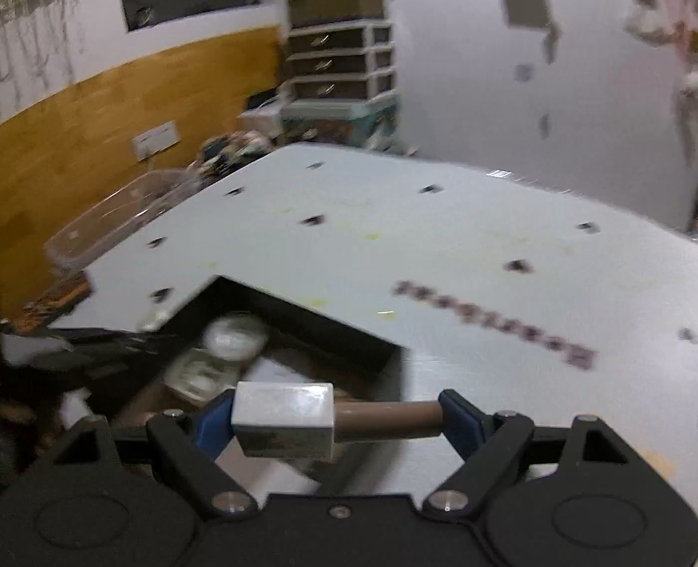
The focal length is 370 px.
### How far away does the white-headed stamp near (285, 426) sit from the point where this was shot? A rough figure will do.
0.11 meters

### What's the spatial distance between the surface at (487, 91) and the black box near (385, 356)? A rough figure will do.
1.15 meters

### I'm trying to figure out if the black box near (385, 356) or the surface at (157, 84) is closer to the camera. Which?
The black box near (385, 356)

### Estimate depth: the surface at (584, 303). A rough figure will do.
0.34 meters

